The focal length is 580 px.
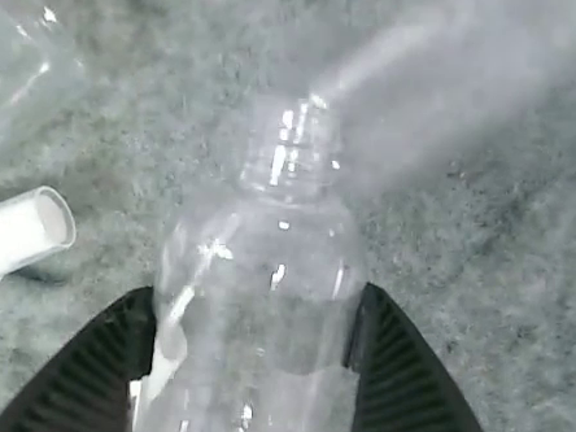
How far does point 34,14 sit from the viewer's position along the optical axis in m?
0.165

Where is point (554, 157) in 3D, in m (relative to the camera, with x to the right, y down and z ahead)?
(0.079, -0.017, 0.177)

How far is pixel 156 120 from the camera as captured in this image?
171 mm

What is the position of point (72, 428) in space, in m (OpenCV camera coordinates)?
(-0.033, 0.033, 0.089)

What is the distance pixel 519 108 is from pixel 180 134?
0.328 ft

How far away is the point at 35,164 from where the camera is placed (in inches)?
6.74

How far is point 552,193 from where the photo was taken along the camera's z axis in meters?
0.178

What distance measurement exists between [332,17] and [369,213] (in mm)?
58

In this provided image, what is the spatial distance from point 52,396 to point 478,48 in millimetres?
144

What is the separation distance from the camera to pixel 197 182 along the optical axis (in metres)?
0.174

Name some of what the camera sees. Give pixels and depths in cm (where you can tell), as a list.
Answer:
- grey carpet (568, 330): 18.3 cm
- bare clear bottle (278, 213)

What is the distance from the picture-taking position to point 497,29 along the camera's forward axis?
171 mm

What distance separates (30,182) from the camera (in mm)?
172

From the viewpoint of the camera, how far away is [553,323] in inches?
7.20

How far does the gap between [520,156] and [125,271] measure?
0.124 meters
